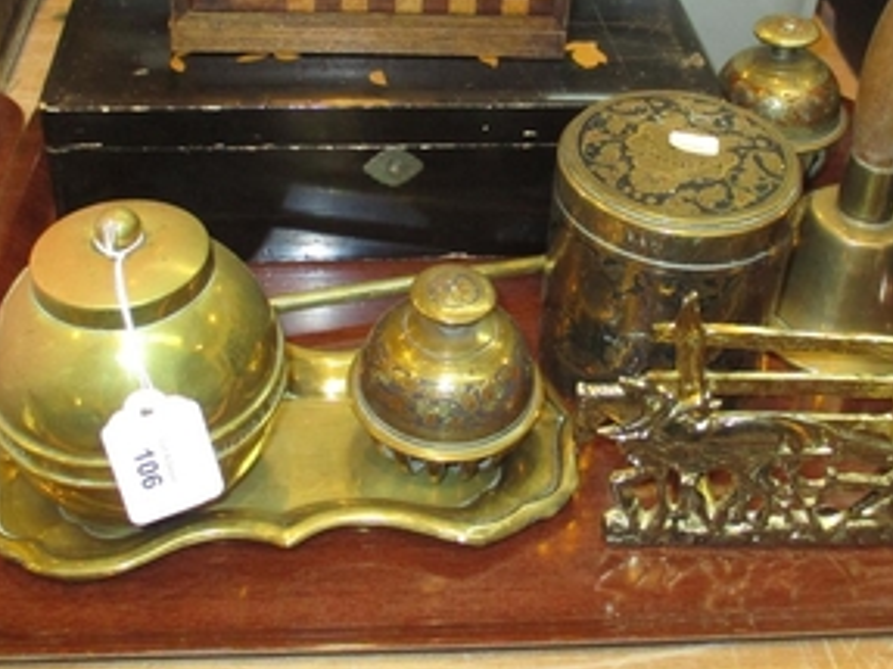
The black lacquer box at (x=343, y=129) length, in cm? approximately 29.4 centimeters
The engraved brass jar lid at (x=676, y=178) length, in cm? approximately 9.4 centimeters
